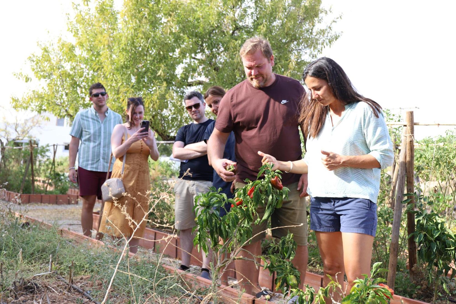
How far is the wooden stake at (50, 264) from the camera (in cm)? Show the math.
Edge pixels: (50, 254), (50, 271)
Actual span ≈ 13.0 cm
Span in the image = 271 - 254 = 17 px
Focal length ≈ 450 px
Distance = focal length · actual span / span in the image = 450 · 13.0 / 17 = 344.1 cm
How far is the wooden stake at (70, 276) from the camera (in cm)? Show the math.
Edge pixels: (71, 261), (69, 290)
Actual span ≈ 19.8 cm
Span in the image = √((71 - 69)² + (290 - 261)²) = 29 px
Distance = focal length · actual span / span in the image = 450 · 19.8 / 29 = 307.2 cm
